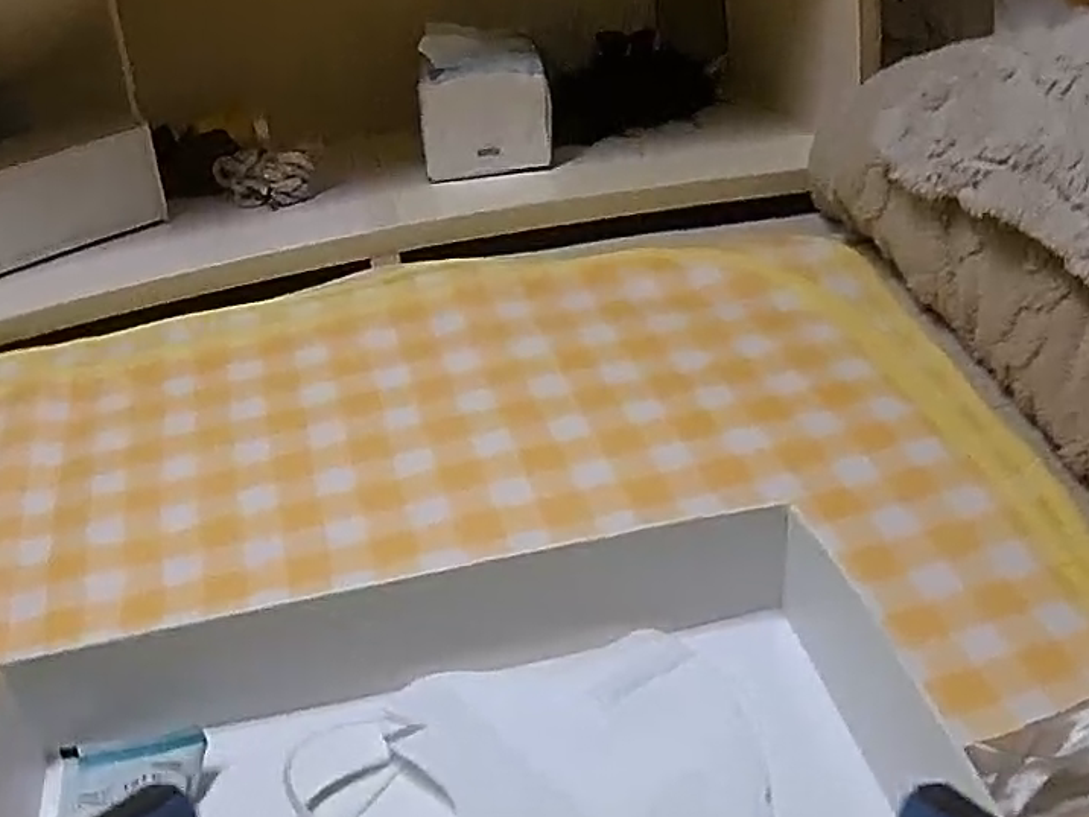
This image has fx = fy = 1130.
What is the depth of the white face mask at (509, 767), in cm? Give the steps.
Physical span ≈ 17.1 cm
Endpoints: (310, 739), (768, 804)
Span in pixels = √((768 - 310)² + (804 - 739)²) = 463 px
Distance = focal length × physical span / span in pixels = 1130 × 17.1 / 463 = 41.7 cm
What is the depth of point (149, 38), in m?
0.808
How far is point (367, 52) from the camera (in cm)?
86.6
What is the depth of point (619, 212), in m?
0.746
